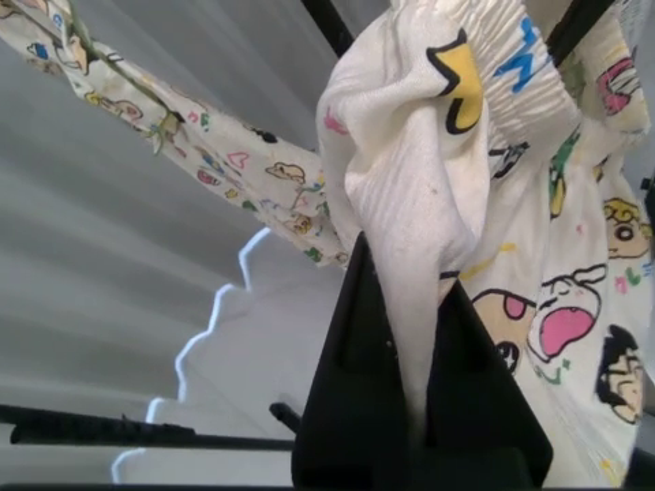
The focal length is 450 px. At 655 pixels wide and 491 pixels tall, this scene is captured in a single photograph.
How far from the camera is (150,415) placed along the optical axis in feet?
4.823

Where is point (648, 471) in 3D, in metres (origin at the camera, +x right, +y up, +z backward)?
(0.211, -0.149, -0.274)

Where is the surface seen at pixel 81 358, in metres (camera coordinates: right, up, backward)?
(-0.676, -0.311, -1.257)

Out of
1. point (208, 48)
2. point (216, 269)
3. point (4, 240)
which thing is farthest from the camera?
point (216, 269)

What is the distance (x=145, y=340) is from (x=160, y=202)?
44.0 centimetres

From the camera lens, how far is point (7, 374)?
1124mm

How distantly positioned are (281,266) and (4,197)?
0.754m

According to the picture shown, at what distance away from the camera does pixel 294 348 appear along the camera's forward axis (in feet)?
4.345

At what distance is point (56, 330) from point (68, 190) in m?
0.379

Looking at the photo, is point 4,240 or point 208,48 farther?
point 208,48

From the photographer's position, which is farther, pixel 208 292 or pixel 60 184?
pixel 208 292

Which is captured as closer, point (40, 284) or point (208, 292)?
point (40, 284)

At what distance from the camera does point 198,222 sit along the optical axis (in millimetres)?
1390

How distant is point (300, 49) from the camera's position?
146.3 cm

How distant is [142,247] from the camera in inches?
49.97

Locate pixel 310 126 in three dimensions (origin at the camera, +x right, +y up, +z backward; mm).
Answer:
(-57, 423, -1580)

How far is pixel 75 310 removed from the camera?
1.204 m

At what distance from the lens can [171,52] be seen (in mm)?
1161

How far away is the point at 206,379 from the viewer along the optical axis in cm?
145.4

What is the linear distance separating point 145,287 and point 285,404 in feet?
1.742

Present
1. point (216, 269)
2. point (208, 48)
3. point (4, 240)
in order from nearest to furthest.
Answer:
point (4, 240) → point (208, 48) → point (216, 269)

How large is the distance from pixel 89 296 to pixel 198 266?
0.315m

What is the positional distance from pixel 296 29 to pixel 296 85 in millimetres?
171
